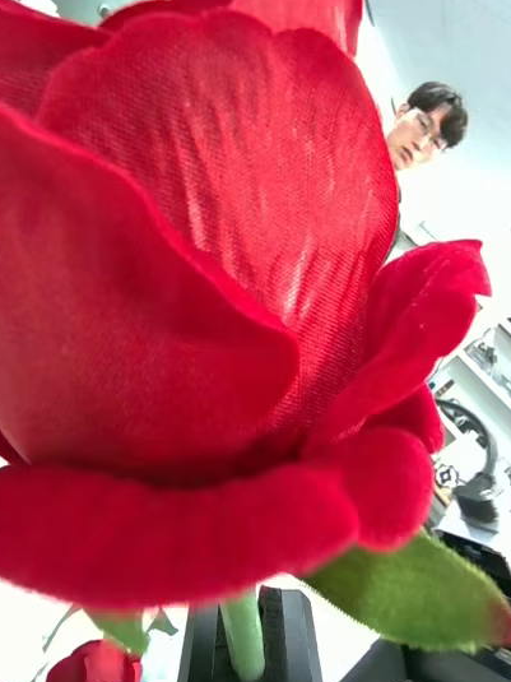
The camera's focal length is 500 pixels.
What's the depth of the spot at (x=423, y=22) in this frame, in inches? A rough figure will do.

Approximately 147 in.

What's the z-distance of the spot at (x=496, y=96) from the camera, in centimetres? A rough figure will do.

Approximately 375 cm.

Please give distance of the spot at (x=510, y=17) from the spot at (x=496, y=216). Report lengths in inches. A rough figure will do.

Approximately 100 in.

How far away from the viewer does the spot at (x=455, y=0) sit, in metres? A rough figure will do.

Approximately 3.31 m.

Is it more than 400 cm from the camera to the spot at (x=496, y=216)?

Yes.

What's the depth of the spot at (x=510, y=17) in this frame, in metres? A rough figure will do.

Approximately 3.05 m.

